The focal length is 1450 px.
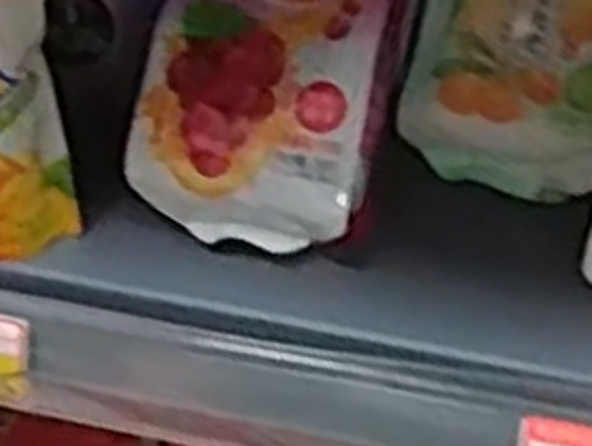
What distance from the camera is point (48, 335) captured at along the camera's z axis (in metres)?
0.520

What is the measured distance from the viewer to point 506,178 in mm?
517

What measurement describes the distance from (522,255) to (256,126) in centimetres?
10.0

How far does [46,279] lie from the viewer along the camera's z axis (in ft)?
1.702

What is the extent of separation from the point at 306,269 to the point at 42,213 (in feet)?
0.312

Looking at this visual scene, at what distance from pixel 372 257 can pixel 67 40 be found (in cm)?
13.9

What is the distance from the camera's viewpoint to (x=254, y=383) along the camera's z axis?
0.518m

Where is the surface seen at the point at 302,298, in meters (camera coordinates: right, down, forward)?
(0.002, 0.026, 0.514)

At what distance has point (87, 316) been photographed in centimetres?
52.0

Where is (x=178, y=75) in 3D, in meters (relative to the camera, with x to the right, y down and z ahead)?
(-0.041, -0.051, 0.503)

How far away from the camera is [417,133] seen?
52.2 centimetres

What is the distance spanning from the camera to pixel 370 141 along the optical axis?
0.496 m

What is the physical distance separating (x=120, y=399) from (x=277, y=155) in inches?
4.31

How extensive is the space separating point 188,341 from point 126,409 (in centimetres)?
3.4

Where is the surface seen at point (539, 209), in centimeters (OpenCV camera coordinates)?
(8.7, -0.5, 51.6)

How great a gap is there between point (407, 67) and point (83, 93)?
0.124 m

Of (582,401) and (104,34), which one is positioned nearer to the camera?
(582,401)

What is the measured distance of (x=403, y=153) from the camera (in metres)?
0.524

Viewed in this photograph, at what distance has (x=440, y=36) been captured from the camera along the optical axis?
0.517 meters
